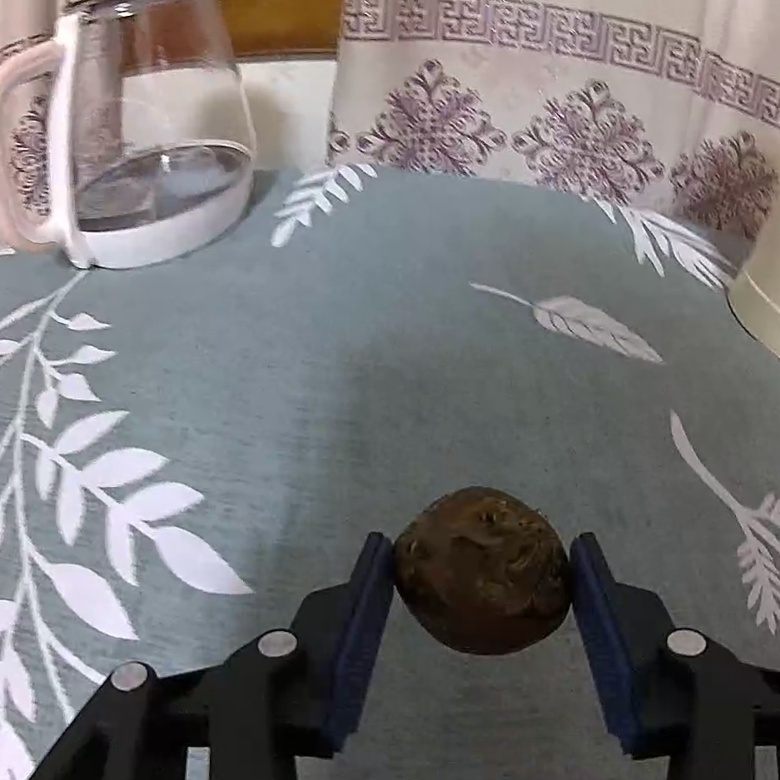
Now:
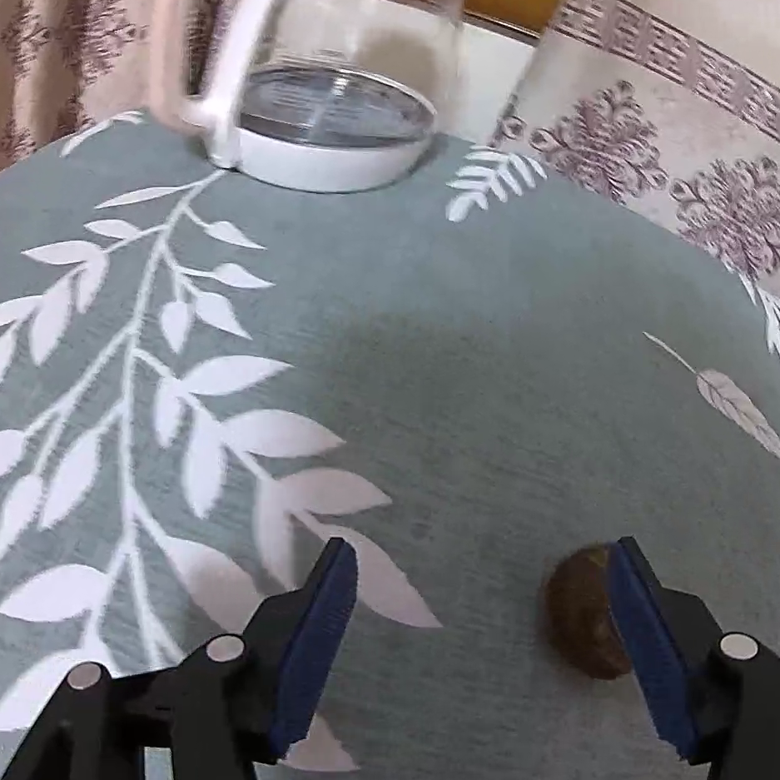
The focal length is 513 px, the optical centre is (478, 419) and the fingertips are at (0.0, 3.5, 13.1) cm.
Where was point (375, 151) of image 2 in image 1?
[197, 208]
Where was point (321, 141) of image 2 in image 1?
[157, 216]
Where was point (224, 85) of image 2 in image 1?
[58, 201]
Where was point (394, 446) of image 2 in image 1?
[208, 452]
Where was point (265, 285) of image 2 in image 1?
[110, 354]
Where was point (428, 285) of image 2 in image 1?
[253, 308]
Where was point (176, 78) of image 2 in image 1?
[18, 208]
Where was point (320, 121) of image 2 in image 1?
[154, 199]
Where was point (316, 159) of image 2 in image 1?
[151, 234]
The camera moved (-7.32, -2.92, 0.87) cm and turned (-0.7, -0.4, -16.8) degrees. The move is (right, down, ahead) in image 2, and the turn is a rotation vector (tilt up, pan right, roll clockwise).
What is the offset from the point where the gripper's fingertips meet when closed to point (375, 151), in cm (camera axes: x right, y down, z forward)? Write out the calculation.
Match in image 1: (197, 208)
Lens distortion: too large to triangulate
Depth by eye ≈ 25.7 cm
Right of the camera ≈ -5.8 cm
Down from the camera ≈ -15.2 cm
Offset = (right, down, depth) − fingertips = (-5.8, -15.2, 25.7) − (0.0, 3.5, 13.1) = (-5.8, -18.7, 12.6) cm
Would closing now pinch that exact spot? no
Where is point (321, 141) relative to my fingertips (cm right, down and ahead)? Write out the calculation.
Match in image 1: (157, 216)
Lens distortion: too large to triangulate
Depth by eye ≈ 24.2 cm
Right of the camera ≈ -8.6 cm
Down from the camera ≈ -15.3 cm
Offset = (right, down, depth) − fingertips = (-8.6, -15.3, 24.2) − (0.0, 3.5, 13.1) = (-8.6, -18.8, 11.1) cm
Would closing now pinch that exact spot? no
